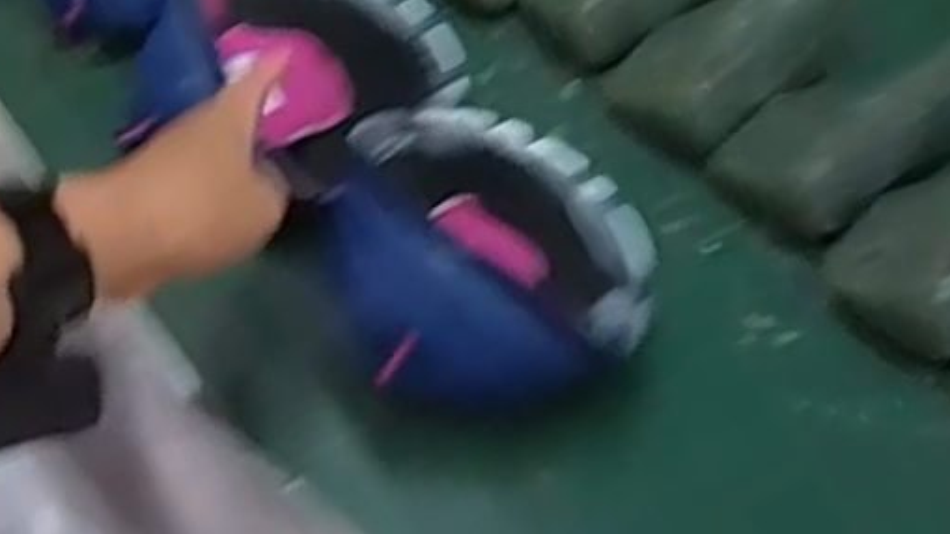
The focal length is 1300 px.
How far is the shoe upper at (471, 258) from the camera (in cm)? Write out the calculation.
Edge pixels: (324, 258), (657, 258)
Physical size ≈ 16.6 cm
Size in pixels = 657 - 324 = 333 px
Depth = focal length × physical size / size in pixels = 1300 × 16.6 / 333 = 64.8 cm
